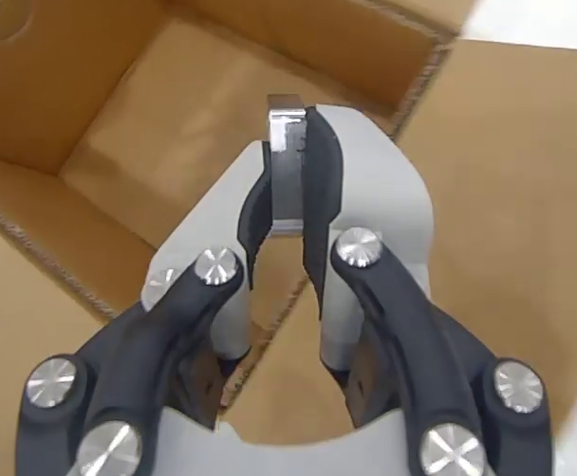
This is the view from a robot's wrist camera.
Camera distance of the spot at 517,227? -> Along the camera's viewing axis, the spot at 517,227 is 18.2 cm out.
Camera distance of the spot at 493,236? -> Along the camera's viewing axis, the spot at 493,236 is 18.8 cm out.
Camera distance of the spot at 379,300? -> Along the camera's viewing axis, the spot at 379,300 is 8.3 cm out.
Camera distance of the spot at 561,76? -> Along the camera's viewing axis, the spot at 561,76 is 18.1 cm out.
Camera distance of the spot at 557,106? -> Along the camera's viewing axis, the spot at 557,106 is 18.0 cm out.
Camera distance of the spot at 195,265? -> Along the camera's viewing axis, the spot at 195,265 is 9.2 cm out.
